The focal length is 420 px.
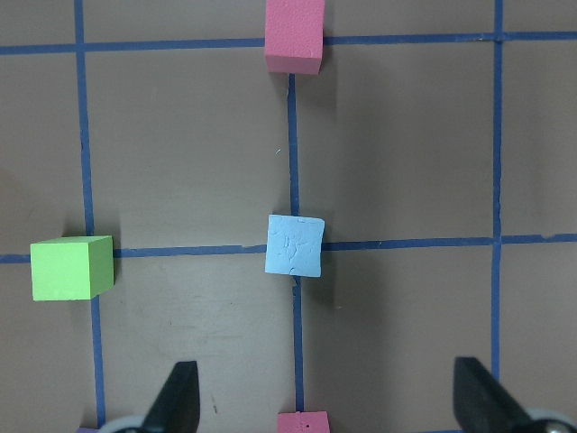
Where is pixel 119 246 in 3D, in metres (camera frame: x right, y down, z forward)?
(-0.207, 0.037, 0.500)

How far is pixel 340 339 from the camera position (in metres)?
0.509

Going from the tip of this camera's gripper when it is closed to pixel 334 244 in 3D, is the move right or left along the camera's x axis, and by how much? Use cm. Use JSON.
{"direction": "right", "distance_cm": 3.9}

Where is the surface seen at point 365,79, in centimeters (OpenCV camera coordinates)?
(8.6, -16.0, 49.1)

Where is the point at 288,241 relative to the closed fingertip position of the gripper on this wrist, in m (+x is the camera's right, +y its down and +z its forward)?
(-0.017, -0.031, 0.291)

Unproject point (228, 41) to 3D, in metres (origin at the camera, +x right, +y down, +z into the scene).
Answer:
(-0.075, -0.203, 0.486)

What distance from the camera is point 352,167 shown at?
49.7 centimetres

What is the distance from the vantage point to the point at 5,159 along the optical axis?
1.610ft

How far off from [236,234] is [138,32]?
0.854 ft

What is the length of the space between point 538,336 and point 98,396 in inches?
21.47

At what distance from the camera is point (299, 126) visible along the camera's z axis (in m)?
0.494

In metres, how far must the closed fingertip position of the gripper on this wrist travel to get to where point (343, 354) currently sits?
0.371

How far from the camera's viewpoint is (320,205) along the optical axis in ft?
1.640

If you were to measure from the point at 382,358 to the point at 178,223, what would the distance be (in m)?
0.298

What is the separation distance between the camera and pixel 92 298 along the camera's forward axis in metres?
0.456

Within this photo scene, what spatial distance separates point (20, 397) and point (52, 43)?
0.427 meters

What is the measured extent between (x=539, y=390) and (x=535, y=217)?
0.215 meters

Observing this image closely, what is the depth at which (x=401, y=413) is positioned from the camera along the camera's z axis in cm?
51.6

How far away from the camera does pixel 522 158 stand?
1.635 ft

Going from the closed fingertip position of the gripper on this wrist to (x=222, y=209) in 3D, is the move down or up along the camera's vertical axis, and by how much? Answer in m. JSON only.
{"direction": "up", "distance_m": 0.066}

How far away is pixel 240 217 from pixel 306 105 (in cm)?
15.5

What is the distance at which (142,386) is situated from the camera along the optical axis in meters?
0.510
